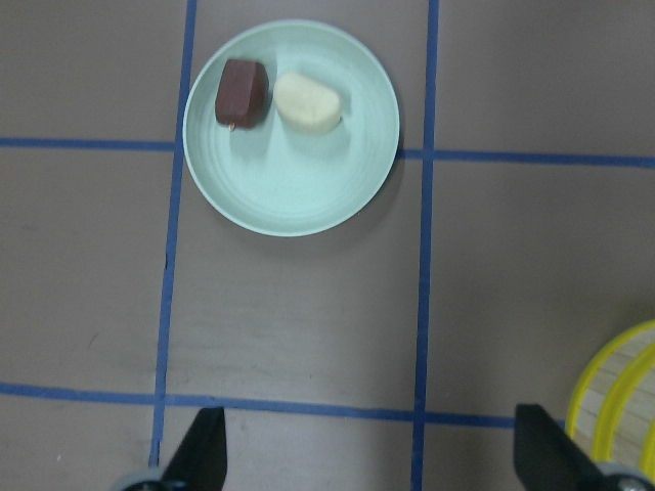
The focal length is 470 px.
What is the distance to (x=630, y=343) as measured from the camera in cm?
39.7

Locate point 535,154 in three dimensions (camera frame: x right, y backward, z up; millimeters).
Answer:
(191, -443, 84)

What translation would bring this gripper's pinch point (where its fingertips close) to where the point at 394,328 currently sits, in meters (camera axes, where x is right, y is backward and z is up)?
(0.046, -0.278, -0.020)

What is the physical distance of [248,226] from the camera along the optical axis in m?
0.426

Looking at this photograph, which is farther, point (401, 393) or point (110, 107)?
point (110, 107)

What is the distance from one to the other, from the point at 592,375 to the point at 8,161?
59.0 centimetres

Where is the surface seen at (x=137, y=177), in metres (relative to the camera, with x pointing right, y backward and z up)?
(-0.192, -0.467, 0.066)

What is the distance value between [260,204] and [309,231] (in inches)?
2.45

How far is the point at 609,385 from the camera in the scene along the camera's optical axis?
0.376 m

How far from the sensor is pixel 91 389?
17.80 inches

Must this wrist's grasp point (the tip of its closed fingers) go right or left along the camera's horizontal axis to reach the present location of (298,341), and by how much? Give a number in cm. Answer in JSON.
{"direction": "left", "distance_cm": 4.3}

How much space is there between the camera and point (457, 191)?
44.5cm

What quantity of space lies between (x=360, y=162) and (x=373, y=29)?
135mm

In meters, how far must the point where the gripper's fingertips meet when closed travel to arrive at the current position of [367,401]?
0.288

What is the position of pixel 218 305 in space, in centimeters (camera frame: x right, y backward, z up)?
(-10.8, -45.1, -5.8)

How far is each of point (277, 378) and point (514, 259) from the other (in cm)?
24.5

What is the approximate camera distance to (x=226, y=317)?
17.69 inches

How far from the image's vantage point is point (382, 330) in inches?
17.28

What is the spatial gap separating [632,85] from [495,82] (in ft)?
0.416

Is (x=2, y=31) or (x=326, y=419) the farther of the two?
(x=2, y=31)

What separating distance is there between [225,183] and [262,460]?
0.856 ft

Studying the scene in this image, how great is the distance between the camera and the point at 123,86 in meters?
0.475

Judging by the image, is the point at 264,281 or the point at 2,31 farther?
the point at 2,31

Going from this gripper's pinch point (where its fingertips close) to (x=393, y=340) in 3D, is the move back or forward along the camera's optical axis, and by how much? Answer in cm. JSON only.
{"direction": "forward", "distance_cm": 27.7}

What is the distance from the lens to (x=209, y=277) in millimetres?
454
